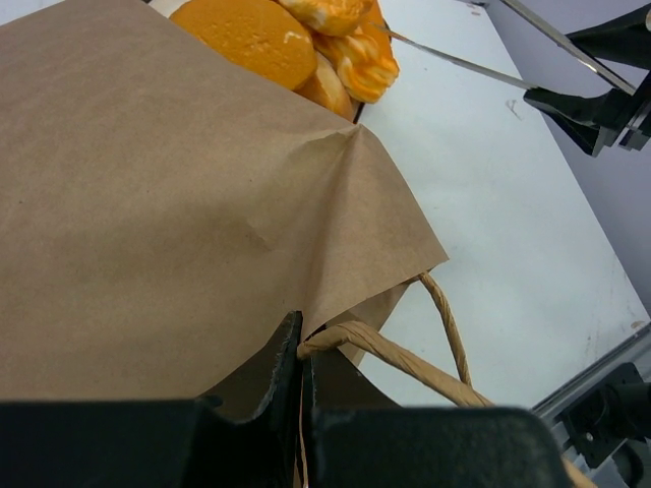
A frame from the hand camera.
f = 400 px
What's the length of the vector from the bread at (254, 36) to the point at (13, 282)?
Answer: Roughly 31.3 centimetres.
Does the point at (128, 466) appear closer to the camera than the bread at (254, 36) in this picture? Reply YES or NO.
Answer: YES.
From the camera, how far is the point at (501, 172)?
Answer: Roughly 63.7 centimetres.
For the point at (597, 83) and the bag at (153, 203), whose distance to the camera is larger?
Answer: The point at (597, 83).
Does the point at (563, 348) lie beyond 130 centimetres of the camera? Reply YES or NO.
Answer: NO.
